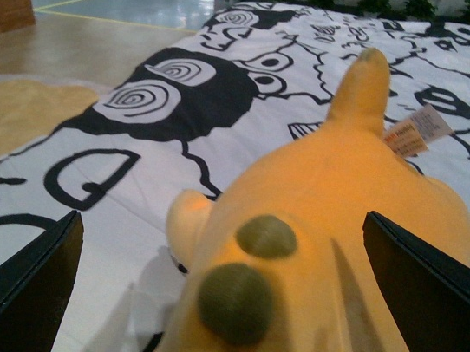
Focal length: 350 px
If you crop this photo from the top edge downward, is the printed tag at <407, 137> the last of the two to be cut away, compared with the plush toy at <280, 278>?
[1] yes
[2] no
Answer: [2]
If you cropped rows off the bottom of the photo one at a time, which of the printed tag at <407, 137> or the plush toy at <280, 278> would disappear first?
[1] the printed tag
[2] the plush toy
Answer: [2]
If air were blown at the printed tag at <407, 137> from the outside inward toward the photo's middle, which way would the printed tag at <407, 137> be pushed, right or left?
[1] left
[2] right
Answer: [1]
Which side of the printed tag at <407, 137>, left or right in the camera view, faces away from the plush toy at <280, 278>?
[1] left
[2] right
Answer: [2]
